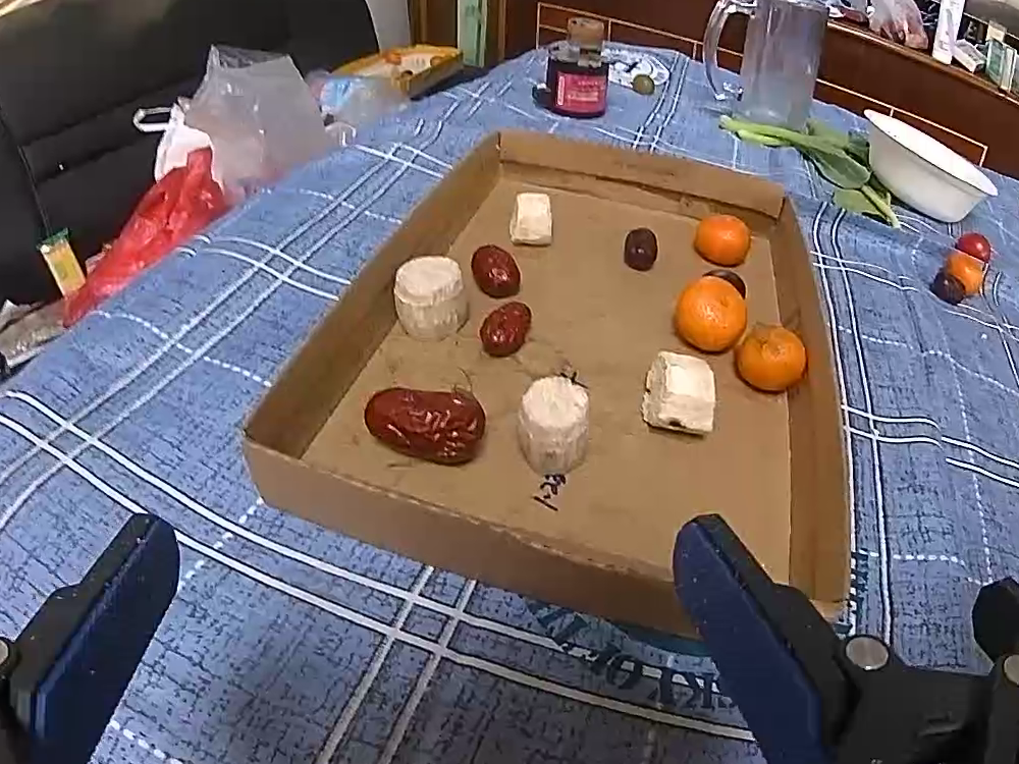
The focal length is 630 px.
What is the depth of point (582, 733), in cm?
15.6
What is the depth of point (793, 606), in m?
0.07
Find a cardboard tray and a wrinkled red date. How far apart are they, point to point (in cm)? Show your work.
Cardboard tray: at (585, 525), depth ≈ 21.5 cm
Wrinkled red date: at (421, 424), depth ≈ 22.6 cm
Difference across the image ≈ 7.0 cm
Depth difference = 22.6 - 21.5 = 1.1 cm
Straight-line distance = √(difference across the image² + depth difference²) = √(7.0² + 1.1²) = 7.1 cm
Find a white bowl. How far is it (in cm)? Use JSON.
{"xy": [914, 166], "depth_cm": 39.6}
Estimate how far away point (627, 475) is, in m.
0.23
